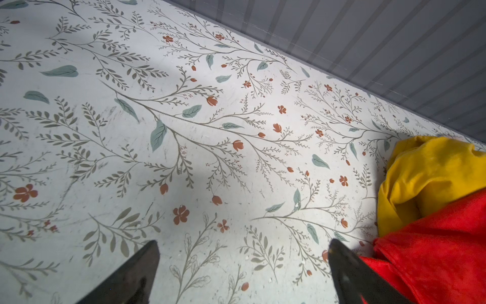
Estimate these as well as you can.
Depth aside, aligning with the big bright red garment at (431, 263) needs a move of 20.7 cm right and 9.7 cm down.
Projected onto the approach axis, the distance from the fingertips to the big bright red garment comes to 5.1 cm.
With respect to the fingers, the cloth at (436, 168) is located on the right.
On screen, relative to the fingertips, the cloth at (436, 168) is higher.
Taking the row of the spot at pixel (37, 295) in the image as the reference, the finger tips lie above it.
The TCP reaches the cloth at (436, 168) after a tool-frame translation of 25.3 cm right, 2.9 cm down and 12.4 cm forward.
